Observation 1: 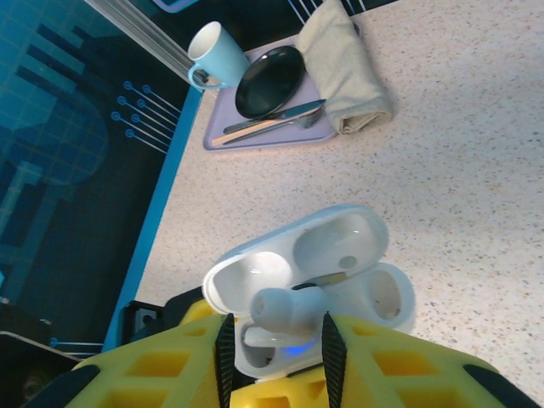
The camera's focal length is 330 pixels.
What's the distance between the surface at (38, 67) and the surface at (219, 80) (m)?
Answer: around 0.315 meters
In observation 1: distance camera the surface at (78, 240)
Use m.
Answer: around 0.632 meters
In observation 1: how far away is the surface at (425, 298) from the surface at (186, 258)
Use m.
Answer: around 0.399 meters
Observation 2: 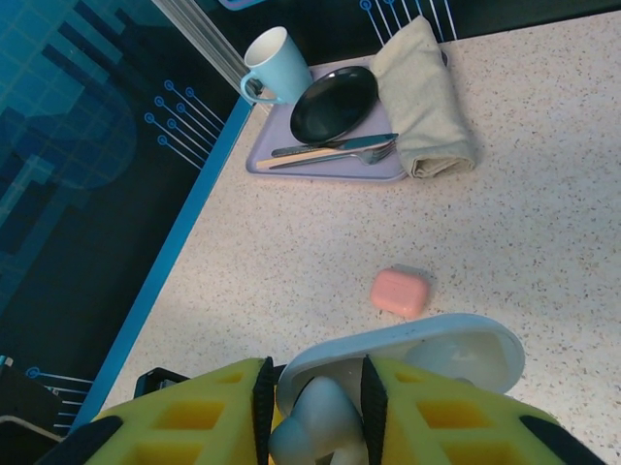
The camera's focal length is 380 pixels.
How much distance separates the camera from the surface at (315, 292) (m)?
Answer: around 0.472 meters
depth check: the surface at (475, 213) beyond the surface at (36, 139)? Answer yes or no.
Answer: no
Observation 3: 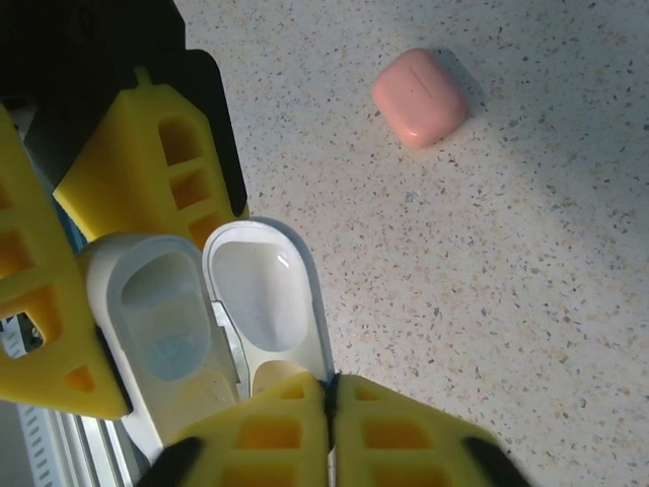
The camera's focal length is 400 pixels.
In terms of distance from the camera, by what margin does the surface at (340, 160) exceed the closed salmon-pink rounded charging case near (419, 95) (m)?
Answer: around 0.042 meters
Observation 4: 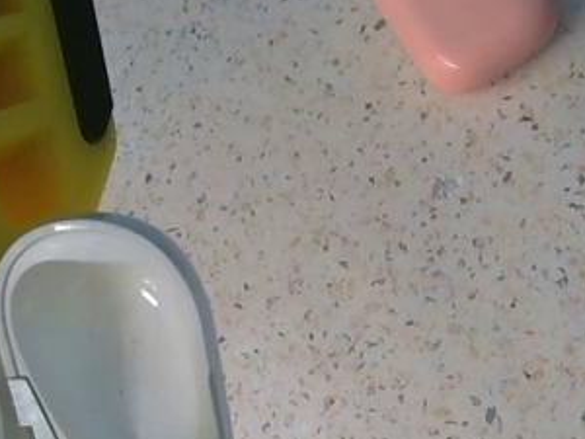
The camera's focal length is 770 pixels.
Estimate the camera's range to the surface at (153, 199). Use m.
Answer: around 0.299 meters
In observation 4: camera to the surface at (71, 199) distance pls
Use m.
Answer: around 0.093 meters
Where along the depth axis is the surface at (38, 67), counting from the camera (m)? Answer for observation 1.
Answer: around 0.575 meters
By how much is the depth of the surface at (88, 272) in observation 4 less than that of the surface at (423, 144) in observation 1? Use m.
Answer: 0.336 meters
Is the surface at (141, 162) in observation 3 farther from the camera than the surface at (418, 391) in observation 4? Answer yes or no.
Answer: no
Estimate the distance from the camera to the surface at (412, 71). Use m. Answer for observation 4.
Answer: around 0.265 meters
